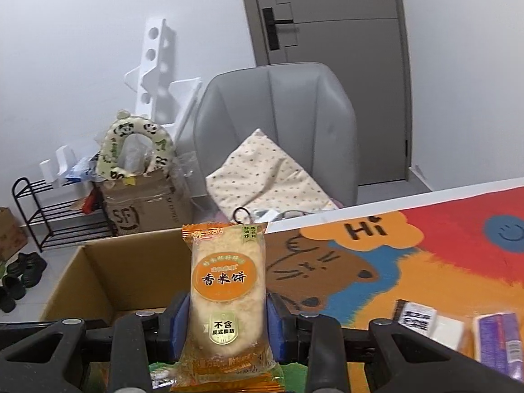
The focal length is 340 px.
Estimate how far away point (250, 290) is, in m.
0.134
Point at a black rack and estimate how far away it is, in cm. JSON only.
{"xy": [96, 224], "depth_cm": 206.5}
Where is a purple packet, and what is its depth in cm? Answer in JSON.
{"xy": [498, 345], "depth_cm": 20.3}
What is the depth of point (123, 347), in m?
0.077
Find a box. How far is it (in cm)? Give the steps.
Pixel: (148, 202)
Edges: (107, 211), (189, 194)
Span in pixels = √((189 − 107)² + (211 − 194)²) = 84 px
Physical span ≈ 46.5 cm
Distance = focal length × physical span / span in pixels = 340 × 46.5 / 84 = 188.2 cm
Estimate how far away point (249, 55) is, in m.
1.664
